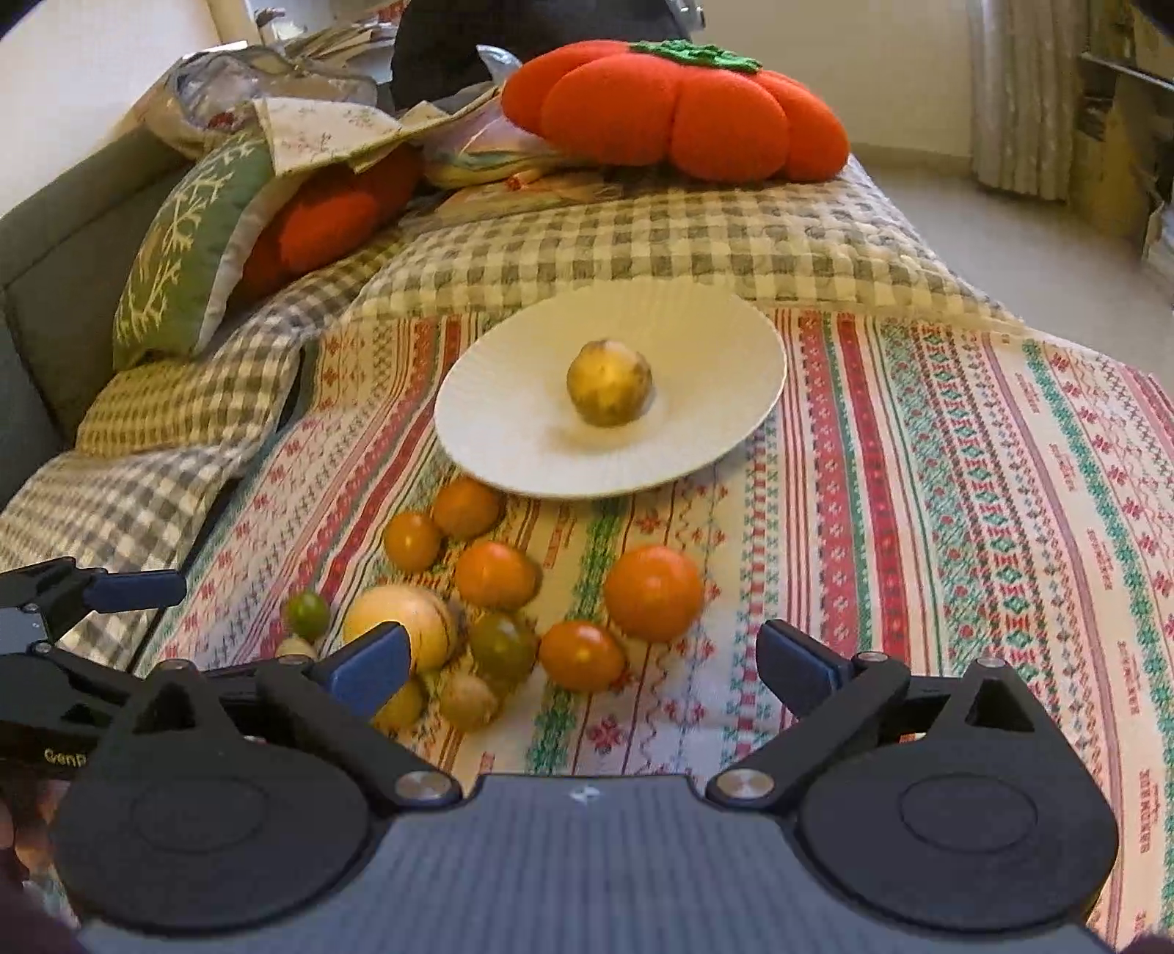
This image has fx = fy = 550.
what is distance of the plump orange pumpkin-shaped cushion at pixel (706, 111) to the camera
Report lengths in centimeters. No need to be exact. 38 centimeters
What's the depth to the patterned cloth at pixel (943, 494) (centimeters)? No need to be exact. 26 centimeters
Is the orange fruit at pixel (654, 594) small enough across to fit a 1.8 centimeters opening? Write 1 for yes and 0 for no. 0
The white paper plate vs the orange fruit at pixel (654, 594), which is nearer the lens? The orange fruit
